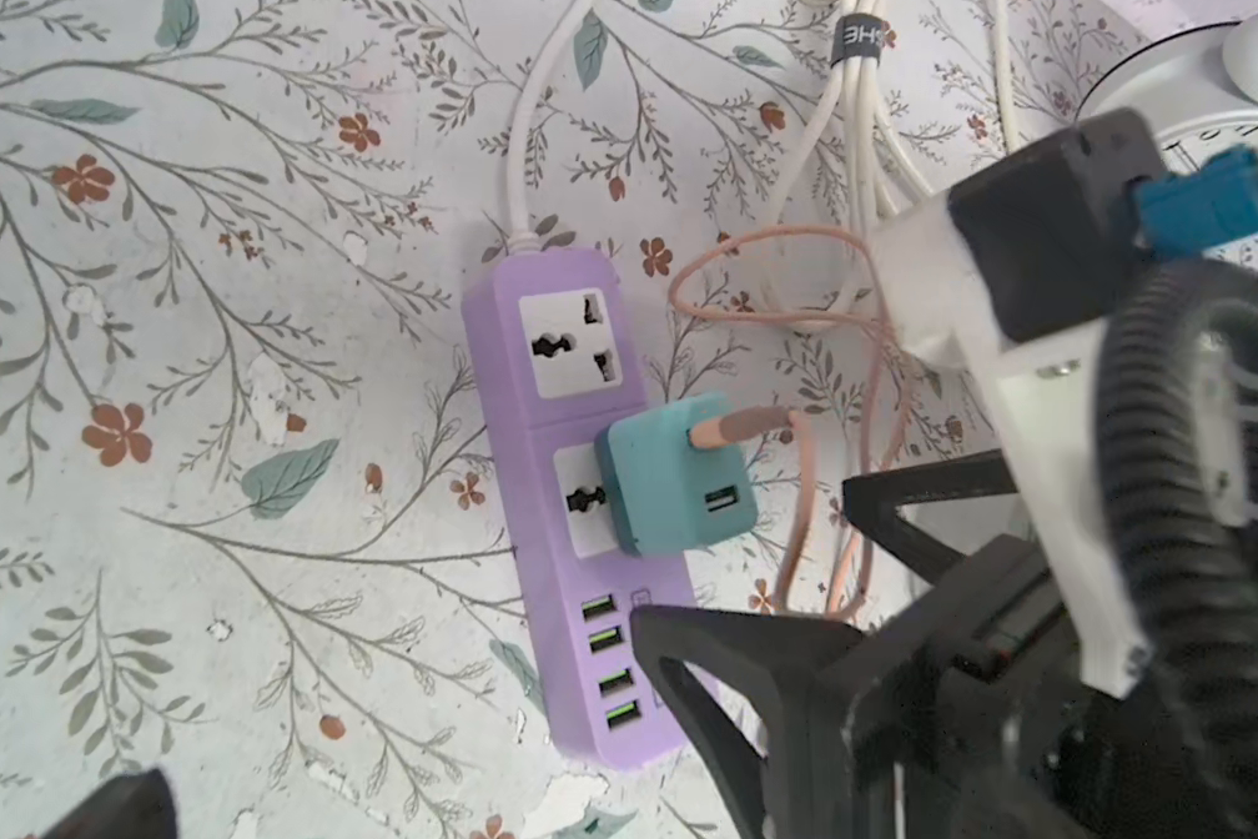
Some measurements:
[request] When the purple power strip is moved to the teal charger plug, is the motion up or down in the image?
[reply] down
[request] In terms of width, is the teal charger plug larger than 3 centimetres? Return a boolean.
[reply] true
